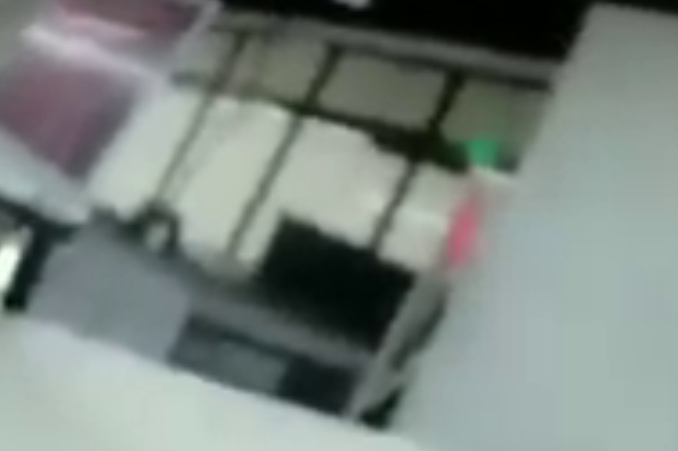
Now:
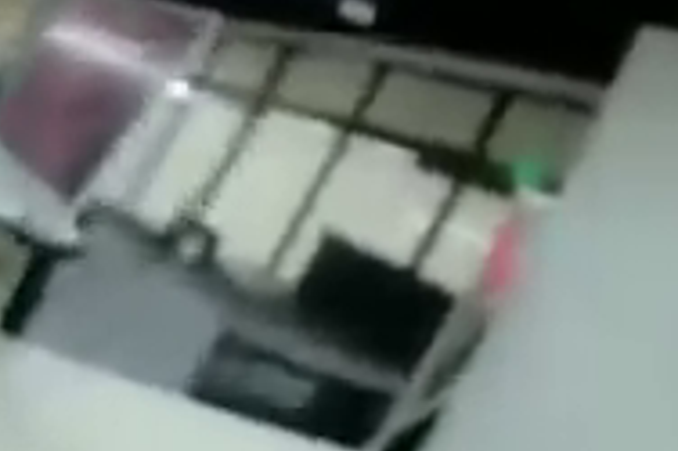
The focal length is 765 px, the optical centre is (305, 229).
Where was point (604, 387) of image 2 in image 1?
[566, 358]
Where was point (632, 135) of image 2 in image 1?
[588, 112]
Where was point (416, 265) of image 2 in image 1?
[375, 244]
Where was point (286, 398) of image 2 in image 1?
[258, 377]
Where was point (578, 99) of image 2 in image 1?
[531, 77]
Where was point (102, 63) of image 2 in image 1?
[100, 47]
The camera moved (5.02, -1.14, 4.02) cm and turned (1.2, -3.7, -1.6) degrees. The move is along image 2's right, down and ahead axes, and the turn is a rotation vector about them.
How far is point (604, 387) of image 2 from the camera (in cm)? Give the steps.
In image 1: (566, 358)
Lens distortion: too large to triangulate
Estimated depth ≈ 287.2 cm
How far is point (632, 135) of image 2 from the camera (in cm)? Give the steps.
In image 1: (588, 112)
Lens distortion: too large to triangulate
Estimated depth ≈ 323.7 cm
